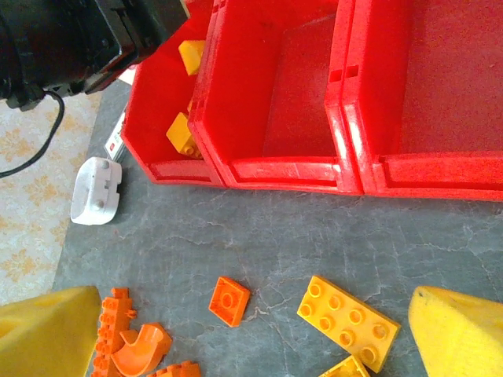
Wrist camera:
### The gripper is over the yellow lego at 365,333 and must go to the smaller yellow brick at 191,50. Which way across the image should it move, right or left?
left

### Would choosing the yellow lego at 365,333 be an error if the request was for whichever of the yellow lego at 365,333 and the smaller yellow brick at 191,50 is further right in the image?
no

